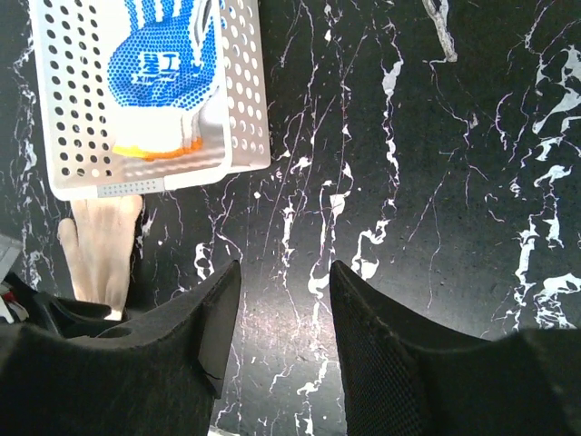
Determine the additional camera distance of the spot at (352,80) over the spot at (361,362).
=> 214mm
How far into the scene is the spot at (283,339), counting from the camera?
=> 344mm
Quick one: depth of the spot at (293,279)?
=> 334mm
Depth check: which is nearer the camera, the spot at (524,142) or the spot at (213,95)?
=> the spot at (524,142)
